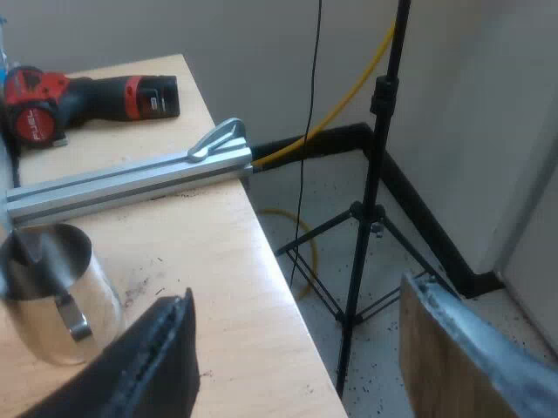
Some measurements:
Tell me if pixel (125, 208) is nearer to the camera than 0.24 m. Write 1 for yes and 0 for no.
0
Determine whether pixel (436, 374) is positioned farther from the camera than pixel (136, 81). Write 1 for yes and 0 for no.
0
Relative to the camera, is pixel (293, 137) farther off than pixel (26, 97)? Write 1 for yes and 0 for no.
1
